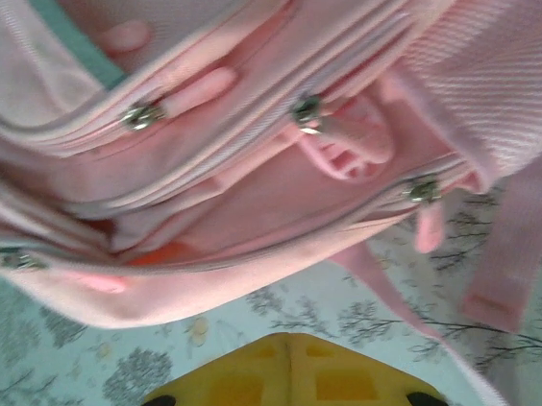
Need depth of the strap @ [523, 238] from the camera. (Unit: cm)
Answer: The camera is 18.0 cm from the strap @ [523, 238].
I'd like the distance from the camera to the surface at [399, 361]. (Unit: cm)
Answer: Roughly 18.7 cm.
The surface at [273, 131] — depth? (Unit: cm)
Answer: Estimated at 14.7 cm.
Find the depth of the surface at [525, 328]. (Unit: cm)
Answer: Depth: 16.9 cm.
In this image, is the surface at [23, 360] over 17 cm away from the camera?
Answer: Yes
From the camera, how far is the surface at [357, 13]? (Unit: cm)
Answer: It's 13.8 cm away.
